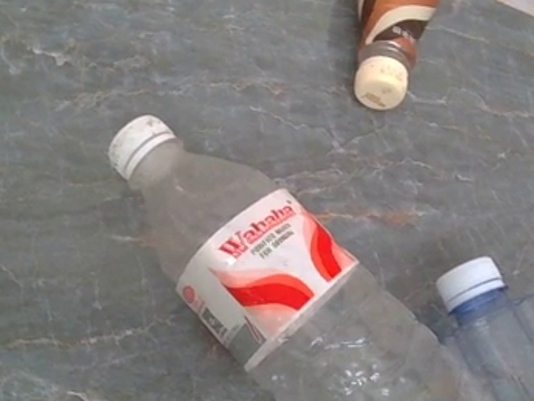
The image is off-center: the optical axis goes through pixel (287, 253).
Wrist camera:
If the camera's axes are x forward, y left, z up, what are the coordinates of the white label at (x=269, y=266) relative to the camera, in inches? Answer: 9.7, 0.3, -0.2
